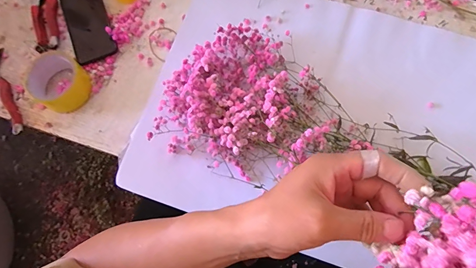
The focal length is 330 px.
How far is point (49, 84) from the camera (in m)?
0.537
